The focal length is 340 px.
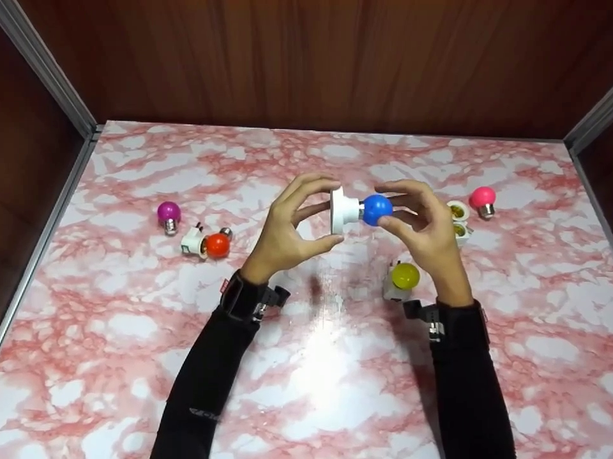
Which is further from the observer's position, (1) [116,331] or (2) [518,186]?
(2) [518,186]

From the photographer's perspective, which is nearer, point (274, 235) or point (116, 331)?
point (274, 235)

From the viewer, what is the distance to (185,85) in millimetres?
739

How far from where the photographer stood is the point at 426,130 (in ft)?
2.732

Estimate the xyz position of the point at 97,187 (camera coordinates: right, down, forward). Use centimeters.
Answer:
(-44.9, -9.1, 70.7)

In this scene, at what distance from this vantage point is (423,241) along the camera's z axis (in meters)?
0.433

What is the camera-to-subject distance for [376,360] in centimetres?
55.7

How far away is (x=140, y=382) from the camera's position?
1.723ft

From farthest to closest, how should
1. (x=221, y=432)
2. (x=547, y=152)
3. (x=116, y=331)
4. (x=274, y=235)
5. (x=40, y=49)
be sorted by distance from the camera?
(x=547, y=152)
(x=40, y=49)
(x=116, y=331)
(x=221, y=432)
(x=274, y=235)

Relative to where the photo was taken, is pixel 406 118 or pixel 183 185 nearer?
pixel 183 185

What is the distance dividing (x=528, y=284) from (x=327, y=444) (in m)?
0.459

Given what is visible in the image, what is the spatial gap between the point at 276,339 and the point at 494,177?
592mm

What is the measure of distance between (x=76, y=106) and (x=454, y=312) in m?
0.881

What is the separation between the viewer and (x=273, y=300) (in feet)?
1.565

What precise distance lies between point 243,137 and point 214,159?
9.1cm

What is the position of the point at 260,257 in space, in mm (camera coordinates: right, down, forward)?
(-61, 36, 441)

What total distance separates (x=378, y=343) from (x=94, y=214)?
0.610 metres

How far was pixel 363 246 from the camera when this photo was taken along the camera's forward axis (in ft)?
2.175

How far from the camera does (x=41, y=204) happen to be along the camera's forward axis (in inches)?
28.48

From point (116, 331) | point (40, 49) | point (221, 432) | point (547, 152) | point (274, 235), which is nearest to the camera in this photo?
point (274, 235)

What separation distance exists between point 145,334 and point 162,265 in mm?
129

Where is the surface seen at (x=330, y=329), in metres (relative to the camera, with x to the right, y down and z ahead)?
(0.040, 0.173, 0.580)

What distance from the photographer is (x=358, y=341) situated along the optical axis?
57.4 centimetres
